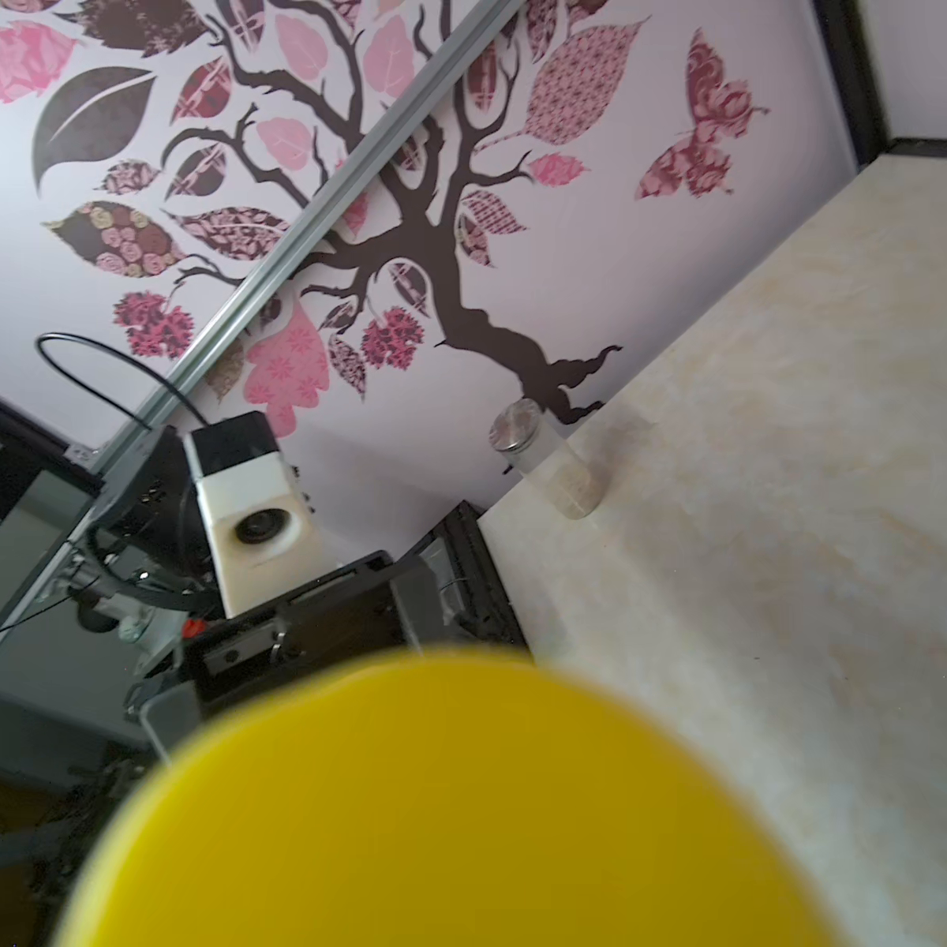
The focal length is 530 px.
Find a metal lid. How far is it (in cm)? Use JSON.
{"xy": [519, 419], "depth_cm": 62.8}
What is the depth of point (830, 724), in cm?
40.4
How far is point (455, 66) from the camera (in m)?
0.563
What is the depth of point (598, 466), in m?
0.715
